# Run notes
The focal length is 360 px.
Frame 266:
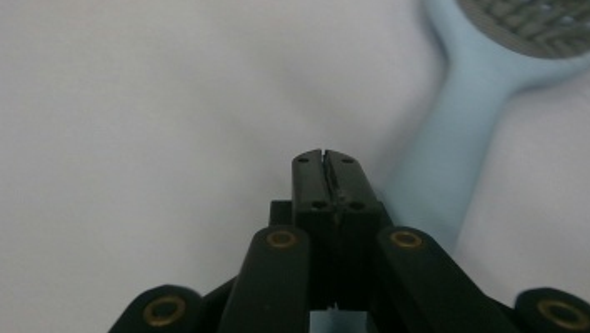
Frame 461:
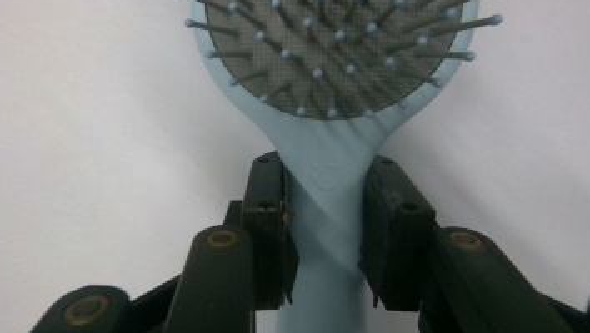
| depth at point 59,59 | 0.134 m. |
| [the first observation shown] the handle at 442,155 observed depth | 0.104 m. |
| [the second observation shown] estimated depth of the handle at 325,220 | 0.084 m. |
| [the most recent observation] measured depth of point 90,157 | 0.131 m. |
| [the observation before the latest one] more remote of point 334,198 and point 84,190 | Point 84,190. |
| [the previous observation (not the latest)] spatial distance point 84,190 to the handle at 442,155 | 0.116 m. |
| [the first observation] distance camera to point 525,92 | 0.141 m. |
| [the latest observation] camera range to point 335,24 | 0.074 m. |
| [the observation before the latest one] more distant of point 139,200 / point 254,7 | Point 254,7. |
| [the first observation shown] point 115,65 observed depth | 0.136 m. |
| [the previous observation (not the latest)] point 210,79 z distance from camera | 0.137 m. |
